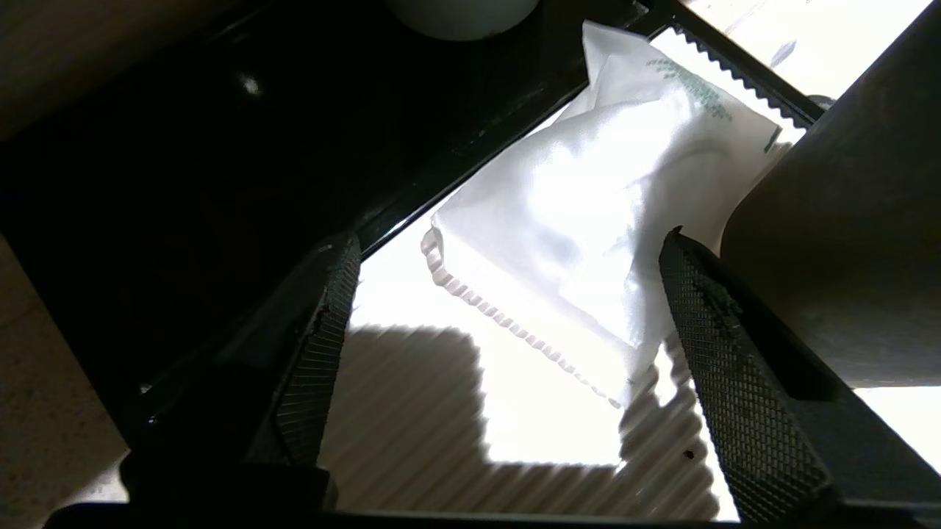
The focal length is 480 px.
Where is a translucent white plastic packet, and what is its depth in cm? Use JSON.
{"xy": [645, 164], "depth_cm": 12.5}
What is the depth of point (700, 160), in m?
0.127
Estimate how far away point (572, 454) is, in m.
0.116
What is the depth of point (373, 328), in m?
0.129
